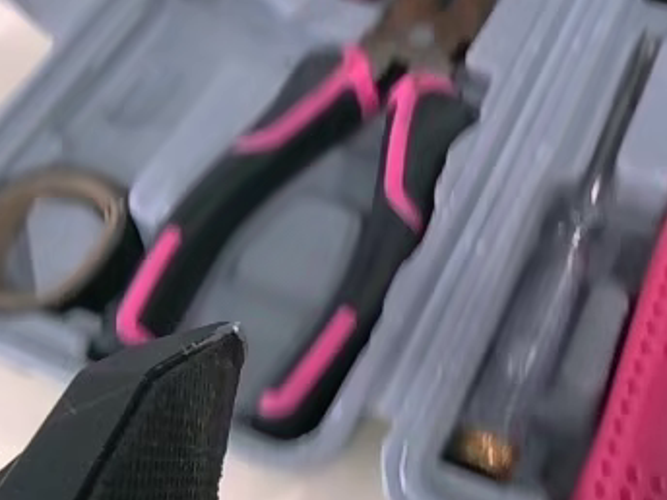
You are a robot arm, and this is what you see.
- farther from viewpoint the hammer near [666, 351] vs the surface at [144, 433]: hammer near [666, 351]
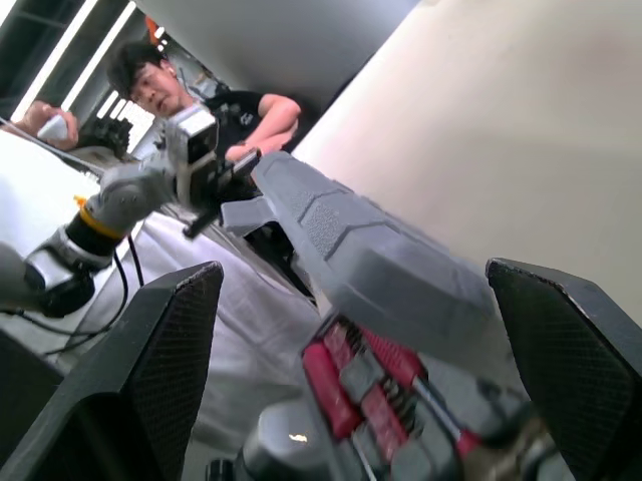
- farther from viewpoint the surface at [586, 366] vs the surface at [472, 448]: surface at [472, 448]
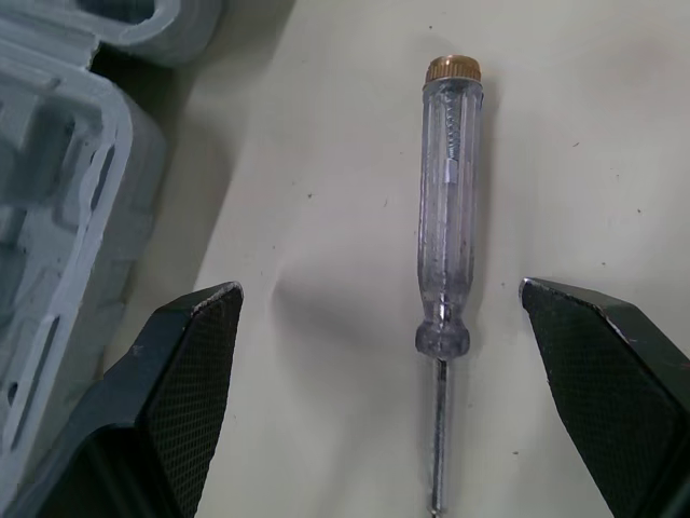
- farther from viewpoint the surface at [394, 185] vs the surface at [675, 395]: surface at [394, 185]
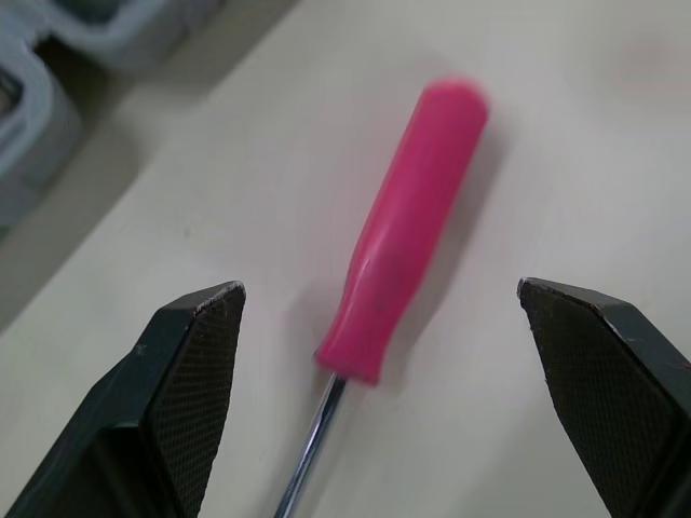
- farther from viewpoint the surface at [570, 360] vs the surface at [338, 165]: surface at [338, 165]
